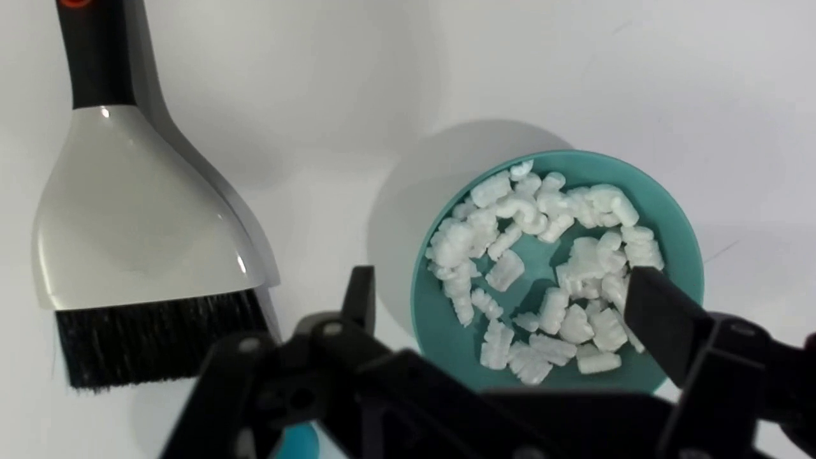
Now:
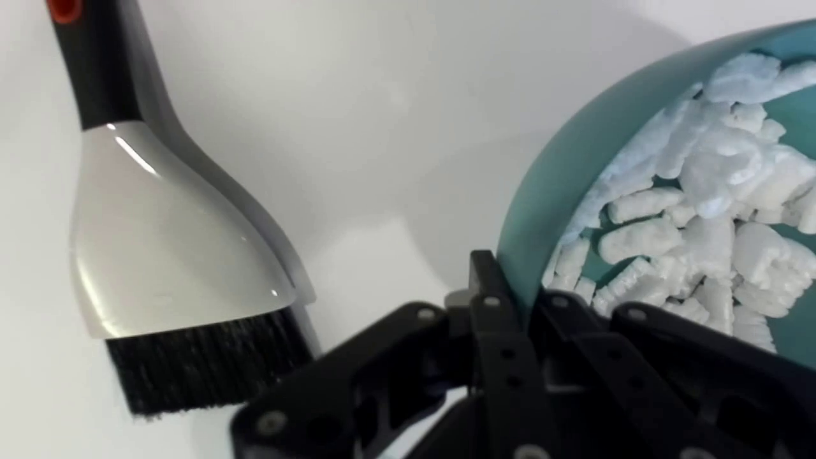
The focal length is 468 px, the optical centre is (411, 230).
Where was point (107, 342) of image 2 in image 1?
[57, 313]
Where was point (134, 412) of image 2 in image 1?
[75, 386]
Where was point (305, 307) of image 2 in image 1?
[268, 290]
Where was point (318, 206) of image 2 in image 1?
[291, 200]
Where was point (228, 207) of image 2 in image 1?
[210, 193]
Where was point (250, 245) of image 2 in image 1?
[228, 229]
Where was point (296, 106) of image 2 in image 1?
[282, 112]
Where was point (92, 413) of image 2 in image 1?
[16, 390]
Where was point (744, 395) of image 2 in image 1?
on the gripper
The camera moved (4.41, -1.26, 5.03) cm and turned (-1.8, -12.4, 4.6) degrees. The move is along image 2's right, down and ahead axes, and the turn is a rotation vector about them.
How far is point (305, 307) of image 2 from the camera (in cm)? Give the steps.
In image 1: (268, 290)
Lens distortion: small
Corrected for the turn = (268, 290) rotated by (1.8, 12.4, -4.6) degrees = (378, 280)
Parallax in x = 378 − 305 = 73 px
Pixels from centre = 378 − 411 = -33 px
Depth = (focal length × move right − pixels from centre × move ahead) ÷ parallax = (468 × 4.41 − (-33) × 5.03) ÷ 73 = (2063.88 − (-165.99)) ÷ 73 = 2229.87 ÷ 73 = 30.5 cm
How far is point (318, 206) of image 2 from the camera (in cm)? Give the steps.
In image 1: (291, 200)
Lens distortion: small
Corrected for the turn = (291, 200) rotated by (1.8, 12.4, -4.6) degrees = (392, 192)
Parallax in x = 392 − 318 = 74 px
Pixels from centre = 392 − 411 = -19 px
Depth = (focal length × move right − pixels from centre × move ahead) ÷ parallax = (468 × 4.41 − (-19) × 5.03) ÷ 74 = (2063.88 − (-95.57)) ÷ 74 = 2159.45 ÷ 74 = 29.2 cm
